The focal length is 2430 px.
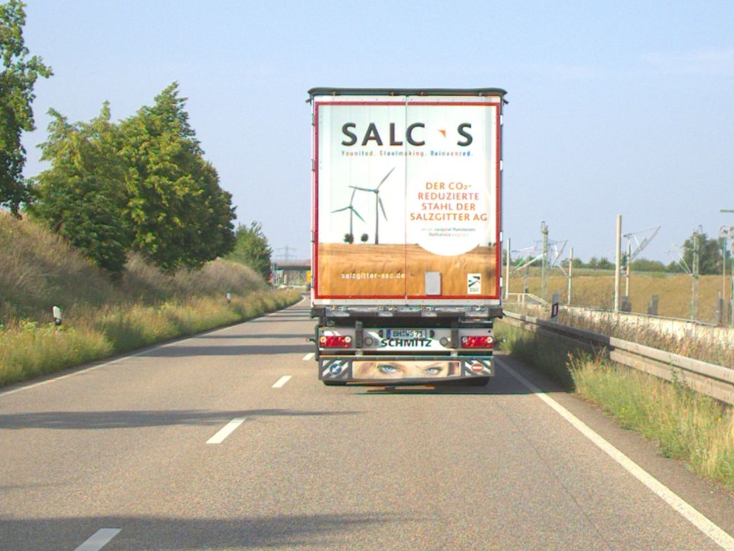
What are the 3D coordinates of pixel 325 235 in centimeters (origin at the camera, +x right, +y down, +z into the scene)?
(-53, -51, 3112)

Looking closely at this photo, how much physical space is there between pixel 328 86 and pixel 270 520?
52.5ft

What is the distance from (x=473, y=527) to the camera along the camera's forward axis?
605 inches

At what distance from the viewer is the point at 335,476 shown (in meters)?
19.2

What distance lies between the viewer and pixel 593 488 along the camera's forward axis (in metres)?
18.2

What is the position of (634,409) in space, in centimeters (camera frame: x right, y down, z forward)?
(300, 149, 2713)

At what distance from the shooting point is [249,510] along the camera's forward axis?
16.2 metres

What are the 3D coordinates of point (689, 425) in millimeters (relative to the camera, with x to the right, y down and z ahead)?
(2964, 1371, 22231)

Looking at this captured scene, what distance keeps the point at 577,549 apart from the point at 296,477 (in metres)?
5.41

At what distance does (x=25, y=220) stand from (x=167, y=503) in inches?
2349

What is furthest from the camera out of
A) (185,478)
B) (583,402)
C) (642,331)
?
(642,331)

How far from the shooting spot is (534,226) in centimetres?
3121

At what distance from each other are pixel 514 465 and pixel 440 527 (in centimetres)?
503

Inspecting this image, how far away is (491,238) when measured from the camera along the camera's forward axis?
3131cm

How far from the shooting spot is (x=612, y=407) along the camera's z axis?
29401mm

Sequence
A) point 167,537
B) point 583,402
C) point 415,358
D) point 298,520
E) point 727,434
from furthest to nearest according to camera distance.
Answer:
1. point 415,358
2. point 583,402
3. point 727,434
4. point 298,520
5. point 167,537

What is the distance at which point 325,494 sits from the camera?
17446mm

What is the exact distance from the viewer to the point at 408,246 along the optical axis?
31.2m

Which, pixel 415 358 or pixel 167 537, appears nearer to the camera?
pixel 167 537

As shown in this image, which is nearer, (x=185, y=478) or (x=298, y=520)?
(x=298, y=520)

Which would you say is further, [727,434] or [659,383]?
[659,383]

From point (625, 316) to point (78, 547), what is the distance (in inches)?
938

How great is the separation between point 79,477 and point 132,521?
3648 mm
